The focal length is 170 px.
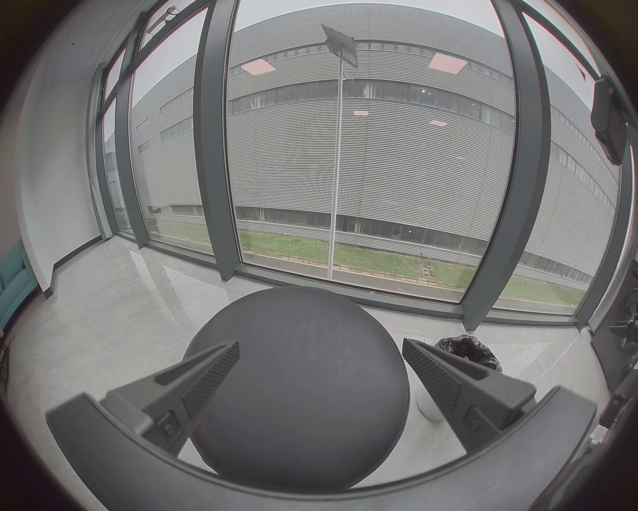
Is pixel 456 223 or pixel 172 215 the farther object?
pixel 172 215

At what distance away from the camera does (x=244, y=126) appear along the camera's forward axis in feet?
2.300

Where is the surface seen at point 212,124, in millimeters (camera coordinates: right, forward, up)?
(-530, 636, 653)

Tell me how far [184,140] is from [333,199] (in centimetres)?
107.2

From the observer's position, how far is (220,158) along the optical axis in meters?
0.760

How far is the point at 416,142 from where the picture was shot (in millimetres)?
559

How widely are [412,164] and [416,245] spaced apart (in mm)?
374

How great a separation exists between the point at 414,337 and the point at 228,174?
51.14 inches

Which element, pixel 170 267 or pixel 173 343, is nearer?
pixel 173 343

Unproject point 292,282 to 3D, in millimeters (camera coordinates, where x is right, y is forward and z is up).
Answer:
(-159, 989, -151)

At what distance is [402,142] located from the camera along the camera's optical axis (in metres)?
0.579

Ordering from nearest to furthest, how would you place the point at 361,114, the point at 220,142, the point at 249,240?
the point at 361,114 → the point at 220,142 → the point at 249,240

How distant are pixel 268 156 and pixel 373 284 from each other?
86.5 cm

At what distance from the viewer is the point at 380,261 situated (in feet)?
2.799

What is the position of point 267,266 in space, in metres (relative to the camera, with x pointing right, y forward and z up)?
(-0.337, 1.084, -0.065)

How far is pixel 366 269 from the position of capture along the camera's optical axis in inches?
35.41

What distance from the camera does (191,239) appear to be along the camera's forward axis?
3.964 ft

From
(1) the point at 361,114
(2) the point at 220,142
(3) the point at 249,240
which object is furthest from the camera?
(3) the point at 249,240

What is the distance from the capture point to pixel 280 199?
843 millimetres

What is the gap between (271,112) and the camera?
0.642m

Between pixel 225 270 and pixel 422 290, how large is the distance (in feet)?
3.841

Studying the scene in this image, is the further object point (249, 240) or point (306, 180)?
point (249, 240)

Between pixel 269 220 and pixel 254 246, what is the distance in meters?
0.231
